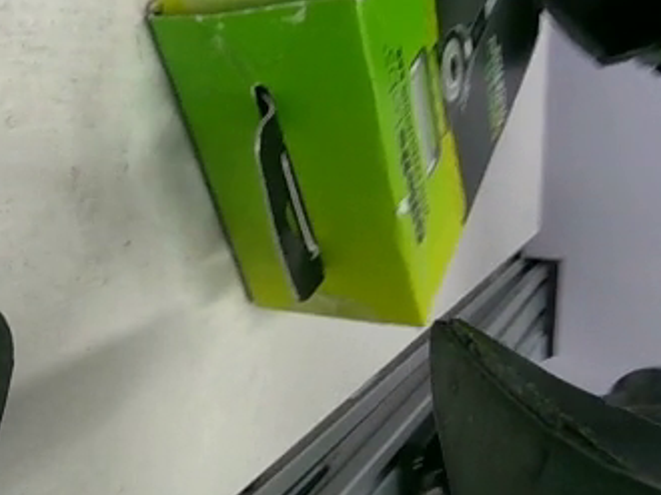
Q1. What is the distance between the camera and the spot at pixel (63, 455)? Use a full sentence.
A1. Looking through the camera, the spot at pixel (63, 455) is about 0.166 m away.

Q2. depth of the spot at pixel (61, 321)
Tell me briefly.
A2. The depth of the spot at pixel (61, 321) is 0.162 m.

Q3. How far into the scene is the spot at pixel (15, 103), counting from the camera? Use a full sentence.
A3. The spot at pixel (15, 103) lies at roughly 0.146 m from the camera.

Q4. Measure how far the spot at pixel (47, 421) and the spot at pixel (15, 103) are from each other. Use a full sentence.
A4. Between the spot at pixel (47, 421) and the spot at pixel (15, 103), the distance is 0.066 m.

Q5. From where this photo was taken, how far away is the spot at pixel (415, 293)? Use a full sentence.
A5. From where the picture was taken, the spot at pixel (415, 293) is about 0.216 m away.

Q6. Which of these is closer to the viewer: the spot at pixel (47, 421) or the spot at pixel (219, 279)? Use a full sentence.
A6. Between the spot at pixel (219, 279) and the spot at pixel (47, 421), the nearer to the camera turns out to be the spot at pixel (47, 421).

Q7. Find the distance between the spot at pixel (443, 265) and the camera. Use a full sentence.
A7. The spot at pixel (443, 265) is at a depth of 0.235 m.

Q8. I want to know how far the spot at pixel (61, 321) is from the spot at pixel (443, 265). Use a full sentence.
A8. The spot at pixel (61, 321) and the spot at pixel (443, 265) are 0.116 m apart.

